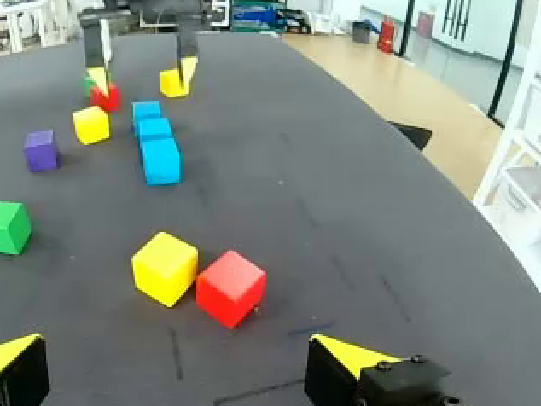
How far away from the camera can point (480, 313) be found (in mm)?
254

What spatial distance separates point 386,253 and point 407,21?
4.898 m

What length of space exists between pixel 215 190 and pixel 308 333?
6.12 inches

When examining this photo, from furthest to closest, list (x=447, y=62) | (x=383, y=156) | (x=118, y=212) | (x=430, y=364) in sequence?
(x=447, y=62) → (x=383, y=156) → (x=118, y=212) → (x=430, y=364)

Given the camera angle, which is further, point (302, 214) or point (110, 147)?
point (110, 147)

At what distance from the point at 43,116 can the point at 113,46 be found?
0.342 m

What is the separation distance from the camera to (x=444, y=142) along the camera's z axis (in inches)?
97.79

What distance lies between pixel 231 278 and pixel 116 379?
8.9cm

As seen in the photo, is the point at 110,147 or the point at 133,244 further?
the point at 110,147

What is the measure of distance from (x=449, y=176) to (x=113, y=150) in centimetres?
218.8

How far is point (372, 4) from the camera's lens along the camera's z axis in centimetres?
470.0

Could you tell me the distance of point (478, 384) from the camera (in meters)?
0.202

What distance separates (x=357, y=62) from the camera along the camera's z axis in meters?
3.747

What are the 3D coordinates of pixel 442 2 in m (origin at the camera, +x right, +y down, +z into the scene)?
(2.244, -2.387, 3.554)

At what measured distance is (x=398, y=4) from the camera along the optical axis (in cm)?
422.9

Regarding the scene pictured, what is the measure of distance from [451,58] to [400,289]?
4425 mm

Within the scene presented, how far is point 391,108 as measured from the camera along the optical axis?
9.167ft

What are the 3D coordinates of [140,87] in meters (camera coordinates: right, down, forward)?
(-0.184, -0.172, 0.486)

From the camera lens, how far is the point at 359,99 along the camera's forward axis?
21.93 inches

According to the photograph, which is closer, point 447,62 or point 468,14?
point 468,14

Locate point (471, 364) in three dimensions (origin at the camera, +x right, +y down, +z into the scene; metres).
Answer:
(0.154, 0.112, 0.215)

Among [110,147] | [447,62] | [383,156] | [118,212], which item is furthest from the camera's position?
[447,62]

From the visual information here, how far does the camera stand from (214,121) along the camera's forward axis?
42.2 cm
